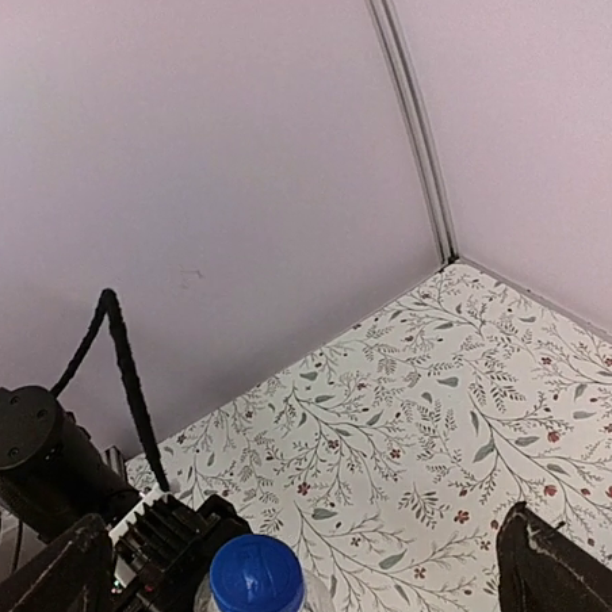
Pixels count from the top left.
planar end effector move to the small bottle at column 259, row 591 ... 1 inch left; 2 inches down
